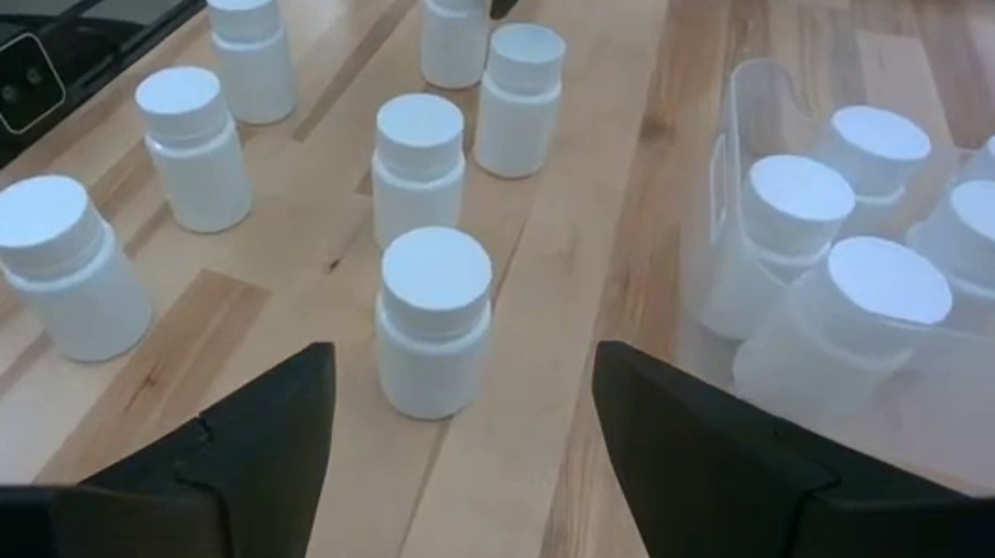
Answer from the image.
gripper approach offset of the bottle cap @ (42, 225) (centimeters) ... 10.1
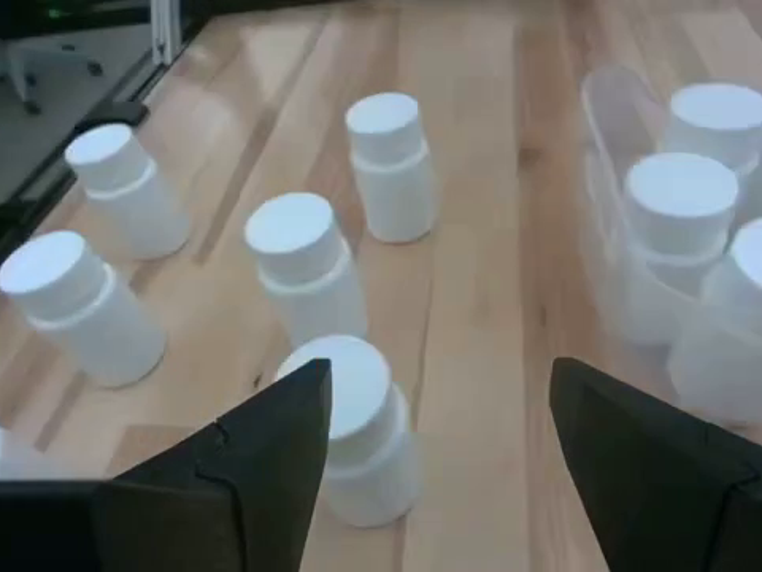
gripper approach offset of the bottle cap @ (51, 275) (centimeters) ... 9.6
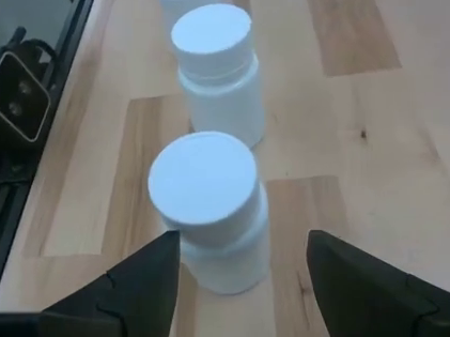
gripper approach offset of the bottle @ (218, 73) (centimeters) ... 6.1
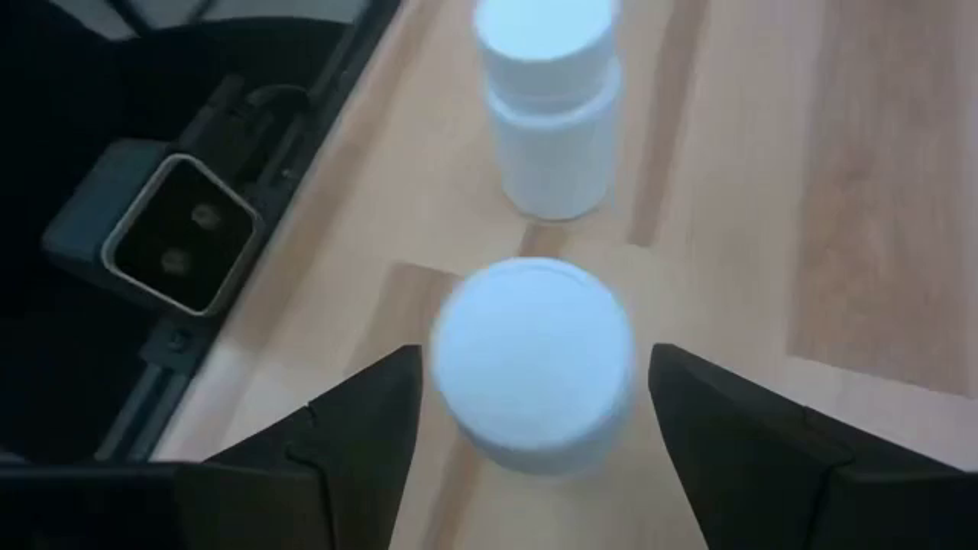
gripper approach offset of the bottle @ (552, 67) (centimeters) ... 3.4
